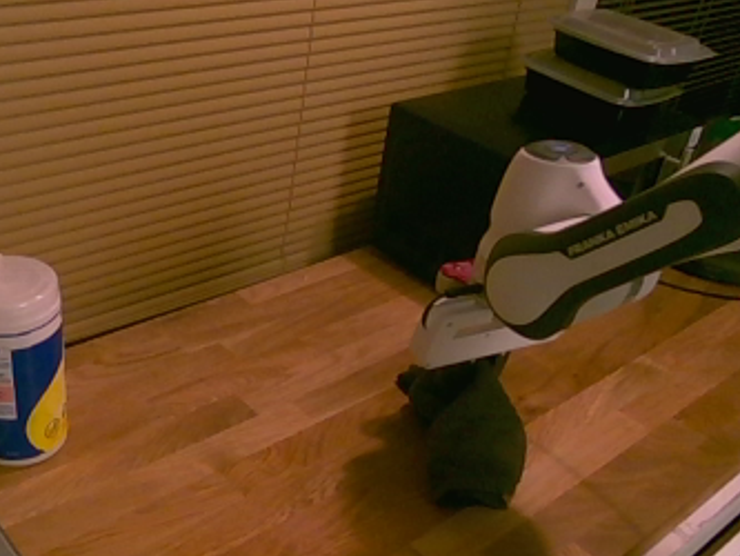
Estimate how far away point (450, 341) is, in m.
0.944
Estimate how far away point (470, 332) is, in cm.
95.3
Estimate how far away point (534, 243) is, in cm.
76.3
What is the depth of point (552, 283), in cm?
75.0
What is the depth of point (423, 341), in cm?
94.8
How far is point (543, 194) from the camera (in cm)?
83.8
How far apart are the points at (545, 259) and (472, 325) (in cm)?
20.0
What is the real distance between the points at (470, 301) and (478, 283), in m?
0.021
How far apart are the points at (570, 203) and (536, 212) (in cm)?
3.1
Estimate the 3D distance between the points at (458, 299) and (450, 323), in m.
0.027
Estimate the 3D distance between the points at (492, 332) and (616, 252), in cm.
27.3
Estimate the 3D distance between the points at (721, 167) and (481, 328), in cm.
35.0
